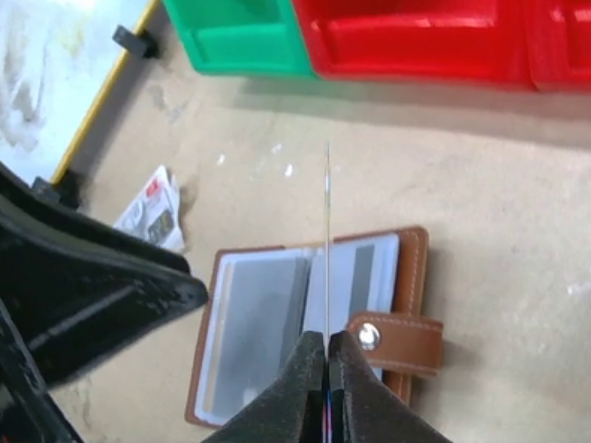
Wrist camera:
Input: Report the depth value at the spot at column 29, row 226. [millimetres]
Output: about 220 mm
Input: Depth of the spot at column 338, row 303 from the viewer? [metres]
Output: about 0.270 m
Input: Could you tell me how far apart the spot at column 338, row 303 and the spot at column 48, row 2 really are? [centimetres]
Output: about 40.4 cm
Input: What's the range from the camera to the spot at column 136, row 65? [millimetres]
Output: about 538 mm
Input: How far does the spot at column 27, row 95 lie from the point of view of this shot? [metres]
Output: about 0.533 m
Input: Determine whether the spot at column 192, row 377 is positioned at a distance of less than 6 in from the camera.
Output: no
